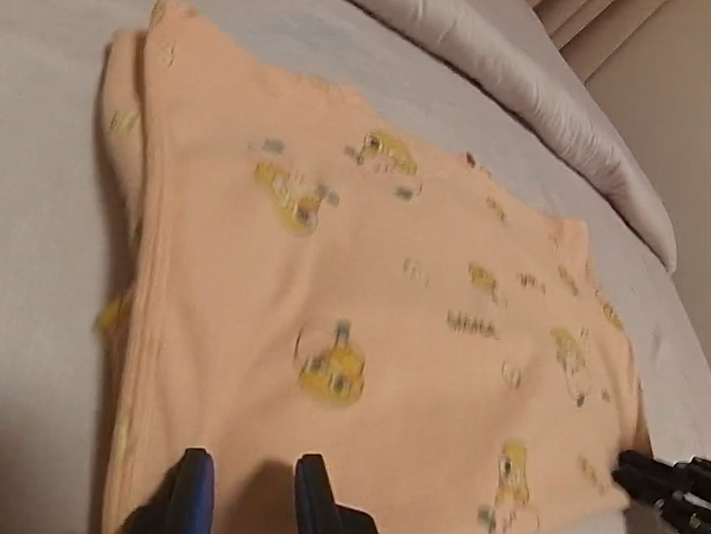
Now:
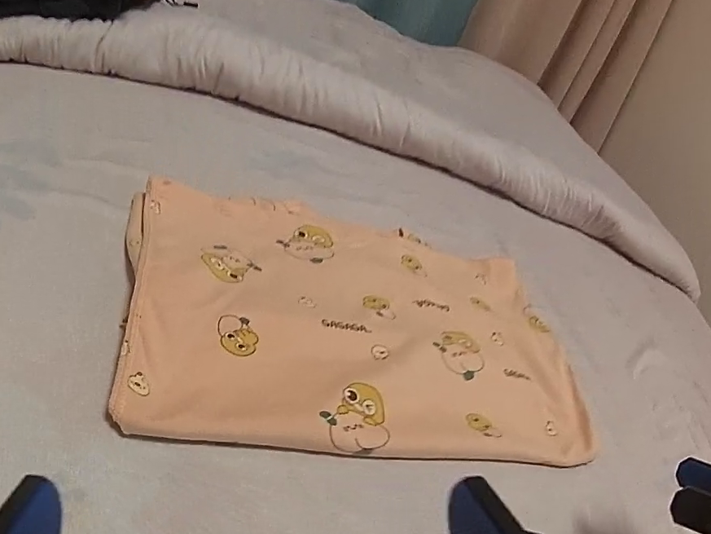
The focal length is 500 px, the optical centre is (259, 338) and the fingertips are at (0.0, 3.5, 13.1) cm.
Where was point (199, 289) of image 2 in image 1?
[262, 261]
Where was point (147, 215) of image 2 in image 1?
[152, 73]
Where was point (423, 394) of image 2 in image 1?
[552, 440]
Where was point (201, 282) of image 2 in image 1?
[264, 239]
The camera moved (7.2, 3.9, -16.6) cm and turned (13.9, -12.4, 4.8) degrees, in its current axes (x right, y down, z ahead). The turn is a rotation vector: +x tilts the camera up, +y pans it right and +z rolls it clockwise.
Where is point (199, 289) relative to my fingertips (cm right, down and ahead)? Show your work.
Match in image 1: (262, 261)
Lens distortion: small
With the camera's turn undone = (262, 261) rotated by (-13.9, 12.4, -4.8) degrees = (371, 378)
Disparity in x = 371 - 199 = 172 px
Pixels from centre = 371 - 259 = 112 px
Depth = (focal length × move right - pixels from centre × move ahead) / disparity = (500 × 7.2 - 112 × (-16.6)) / 172 = (3600 - (-1859.2)) / 172 = 5459.2 / 172 = 31.7 cm
Right of the camera = (x - centre x) × depth / focal length = (199 - 259) × 31.7 / 500 = -3.8 cm
Down from the camera = (y - centre y) × depth / focal length = (289 - 338) × 31.7 / 500 = -3.1 cm
Offset = (right, down, depth) - fingertips = (-3.8, -3.1, 31.7) - (0.0, 3.5, 13.1) = (-3.8, -6.6, 18.6) cm
Between the fingers? no
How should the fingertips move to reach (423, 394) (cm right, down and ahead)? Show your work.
Match in image 1: (552, 440)
Lens distortion: too large to triangulate
Estimated depth ≈ 31.8 cm
Right of the camera ≈ 10.9 cm
Down from the camera ≈ 3.7 cm
Offset = (right, down, depth) - fingertips = (10.9, 3.7, 31.8) - (0.0, 3.5, 13.1) = (10.9, 0.2, 18.7) cm
Between the fingers? no
